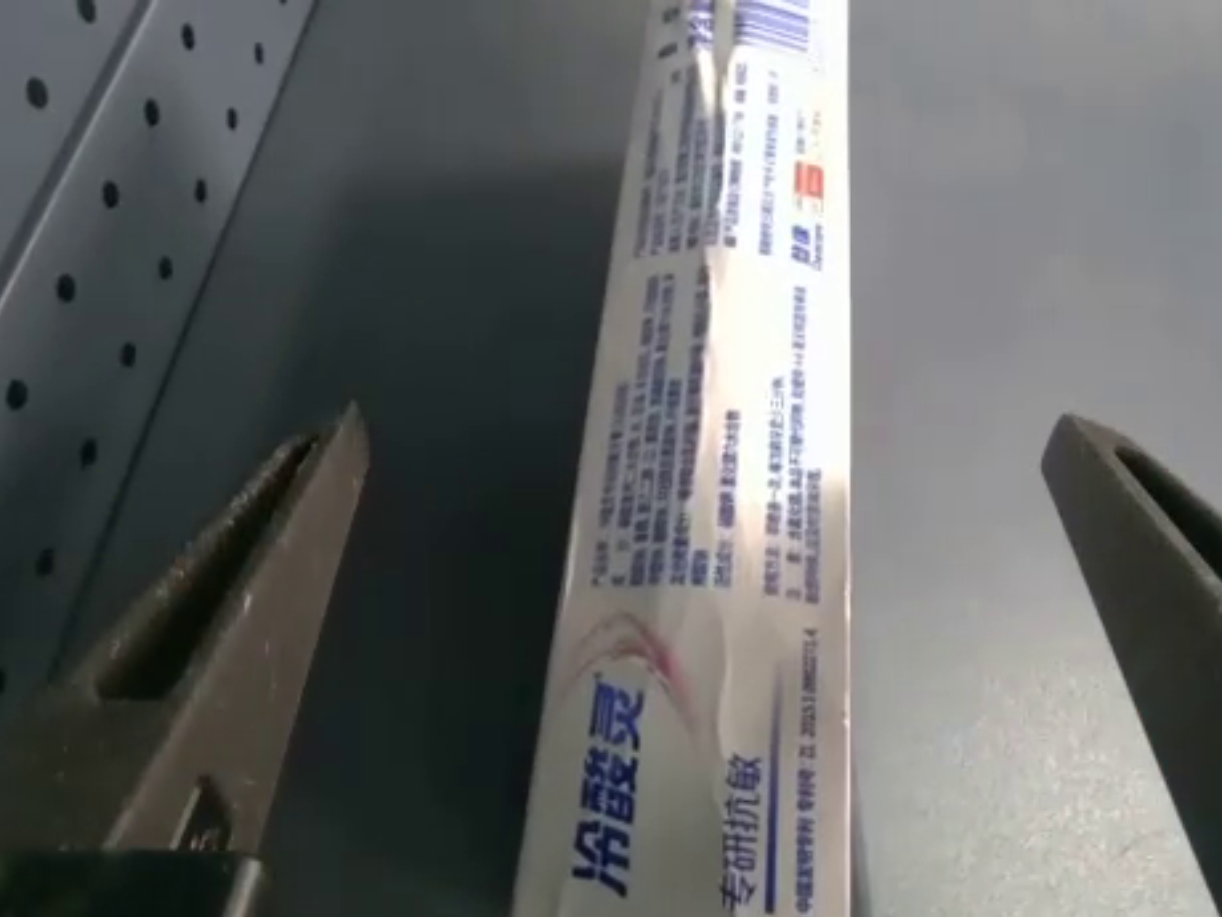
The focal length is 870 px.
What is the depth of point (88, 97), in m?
0.170
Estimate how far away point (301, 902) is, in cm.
15.2
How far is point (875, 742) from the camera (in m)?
0.163
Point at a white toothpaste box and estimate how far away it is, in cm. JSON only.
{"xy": [686, 819], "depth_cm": 10.4}
